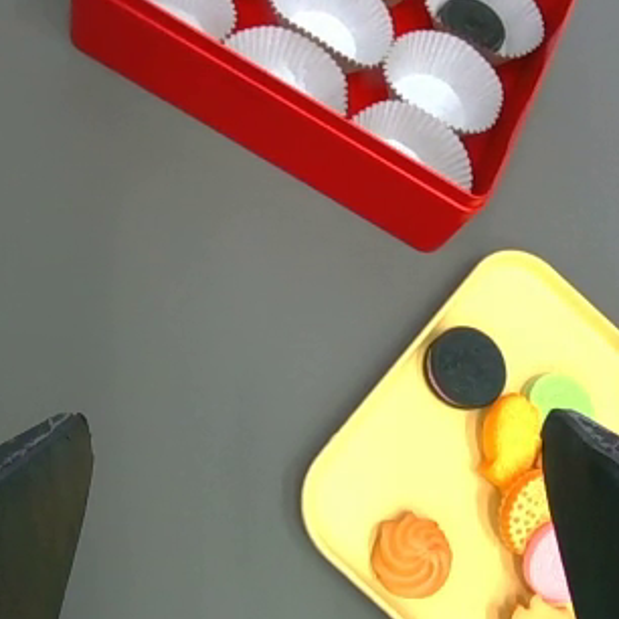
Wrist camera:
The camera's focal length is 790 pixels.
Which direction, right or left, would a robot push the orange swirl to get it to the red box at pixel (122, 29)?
left
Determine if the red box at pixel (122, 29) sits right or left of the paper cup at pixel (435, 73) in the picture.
left
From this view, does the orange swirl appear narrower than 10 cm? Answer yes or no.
yes
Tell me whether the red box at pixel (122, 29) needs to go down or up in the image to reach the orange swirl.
down
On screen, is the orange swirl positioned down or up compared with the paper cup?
down
